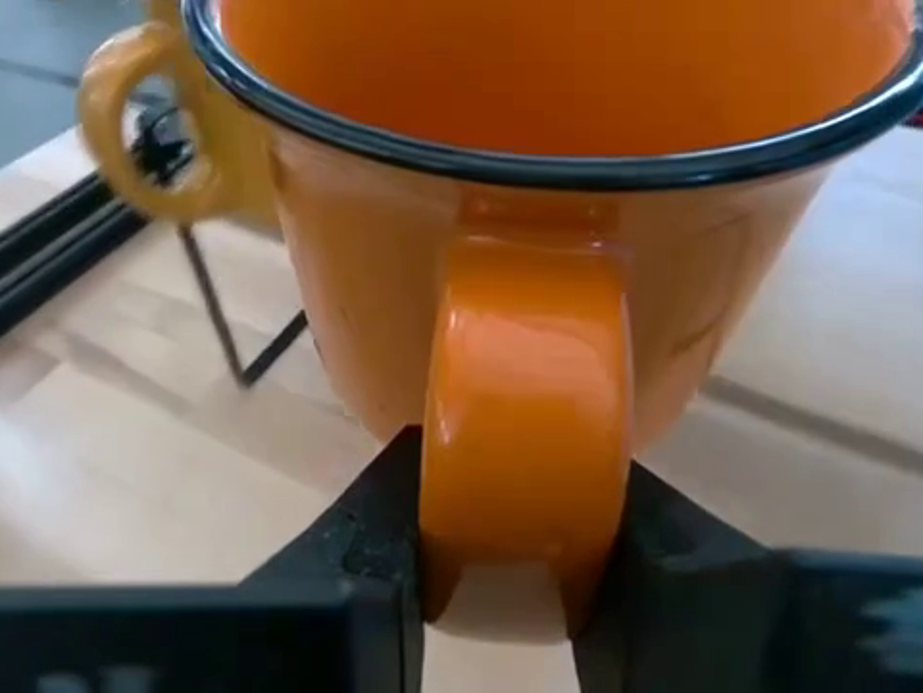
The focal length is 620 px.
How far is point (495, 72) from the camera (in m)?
0.161
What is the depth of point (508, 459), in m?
0.071
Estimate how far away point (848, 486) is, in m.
0.336
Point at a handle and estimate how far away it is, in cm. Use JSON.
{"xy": [525, 468], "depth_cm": 7.0}
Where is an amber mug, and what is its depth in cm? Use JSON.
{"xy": [529, 282], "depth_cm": 8.1}
